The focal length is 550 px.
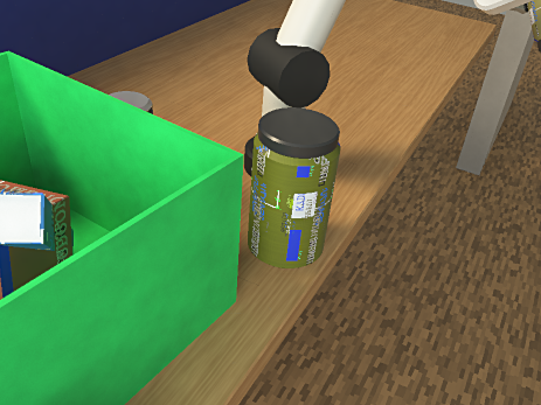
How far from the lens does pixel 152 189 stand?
0.537 m

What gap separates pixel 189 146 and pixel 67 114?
0.536ft

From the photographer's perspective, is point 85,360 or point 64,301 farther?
point 85,360

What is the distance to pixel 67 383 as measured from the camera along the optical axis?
37.6 cm

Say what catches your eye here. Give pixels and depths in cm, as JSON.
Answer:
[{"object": "jar", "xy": [292, 186], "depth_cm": 52.4}]

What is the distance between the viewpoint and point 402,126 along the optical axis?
2.918 feet

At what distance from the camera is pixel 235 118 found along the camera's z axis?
2.840ft

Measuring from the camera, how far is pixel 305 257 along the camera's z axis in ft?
1.912

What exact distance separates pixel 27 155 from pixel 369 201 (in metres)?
0.413

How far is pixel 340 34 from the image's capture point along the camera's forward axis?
123.1 cm

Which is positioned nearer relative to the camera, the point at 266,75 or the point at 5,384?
the point at 5,384

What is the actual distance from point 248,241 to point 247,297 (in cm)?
7.5

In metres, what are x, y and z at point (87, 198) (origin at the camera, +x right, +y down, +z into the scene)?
(-0.200, -0.004, 0.615)

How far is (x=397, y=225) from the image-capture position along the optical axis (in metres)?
1.949

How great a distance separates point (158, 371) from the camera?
47.4 centimetres

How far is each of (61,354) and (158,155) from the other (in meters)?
0.207

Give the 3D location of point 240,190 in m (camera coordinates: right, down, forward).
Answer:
(-0.025, -0.010, 0.469)
